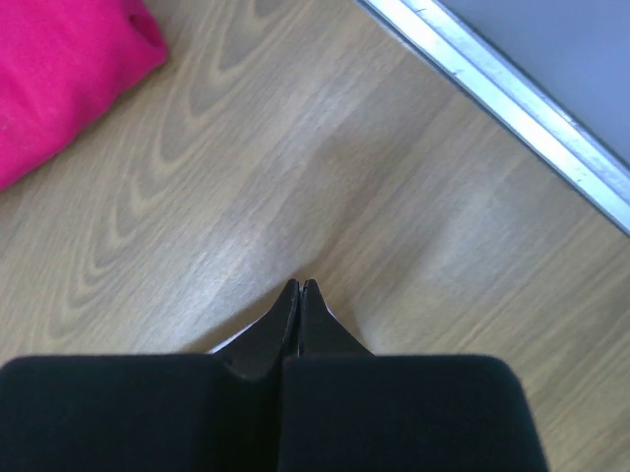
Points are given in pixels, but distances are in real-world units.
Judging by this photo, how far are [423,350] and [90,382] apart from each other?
0.181 metres

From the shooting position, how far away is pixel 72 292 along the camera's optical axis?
7.87 inches

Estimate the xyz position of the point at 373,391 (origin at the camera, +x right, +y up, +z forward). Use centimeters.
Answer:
(0.5, -1.3, 3.3)

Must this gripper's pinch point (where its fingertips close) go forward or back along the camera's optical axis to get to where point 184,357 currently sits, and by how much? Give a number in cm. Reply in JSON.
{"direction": "back", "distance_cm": 11.4}

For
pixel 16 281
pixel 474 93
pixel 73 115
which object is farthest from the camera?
pixel 16 281

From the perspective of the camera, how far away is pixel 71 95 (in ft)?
0.499

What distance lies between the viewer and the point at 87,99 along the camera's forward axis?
0.509 ft

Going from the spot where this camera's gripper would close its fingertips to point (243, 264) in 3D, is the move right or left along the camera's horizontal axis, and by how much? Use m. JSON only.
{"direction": "left", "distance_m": 0.030}

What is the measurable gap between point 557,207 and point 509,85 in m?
0.063

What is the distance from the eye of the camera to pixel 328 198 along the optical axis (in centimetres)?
18.1

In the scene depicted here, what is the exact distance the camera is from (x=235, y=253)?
18.9cm

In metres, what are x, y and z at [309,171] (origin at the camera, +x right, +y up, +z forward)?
(-0.004, 0.031, 0.179)

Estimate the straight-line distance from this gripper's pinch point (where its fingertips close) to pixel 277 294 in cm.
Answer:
4.6

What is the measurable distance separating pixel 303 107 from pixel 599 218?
0.144 meters

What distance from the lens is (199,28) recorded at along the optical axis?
16.9 centimetres

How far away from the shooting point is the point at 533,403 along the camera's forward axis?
0.195m

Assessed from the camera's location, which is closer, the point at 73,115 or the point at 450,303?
the point at 73,115

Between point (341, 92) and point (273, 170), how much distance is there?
4.6cm

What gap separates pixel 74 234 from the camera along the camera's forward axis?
0.633ft

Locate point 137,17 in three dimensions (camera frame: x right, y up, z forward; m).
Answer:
(-0.072, 0.088, 0.153)

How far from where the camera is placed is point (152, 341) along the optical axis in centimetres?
20.3

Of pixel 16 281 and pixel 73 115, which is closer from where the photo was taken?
pixel 73 115

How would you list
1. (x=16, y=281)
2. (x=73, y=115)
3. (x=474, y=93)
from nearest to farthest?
(x=73, y=115) < (x=474, y=93) < (x=16, y=281)

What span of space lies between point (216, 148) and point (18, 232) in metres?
0.114

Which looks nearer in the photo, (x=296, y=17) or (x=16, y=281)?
(x=296, y=17)

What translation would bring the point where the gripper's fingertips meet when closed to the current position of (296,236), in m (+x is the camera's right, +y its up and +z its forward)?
(-0.004, 0.020, 0.036)

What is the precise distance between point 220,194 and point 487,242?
0.127m
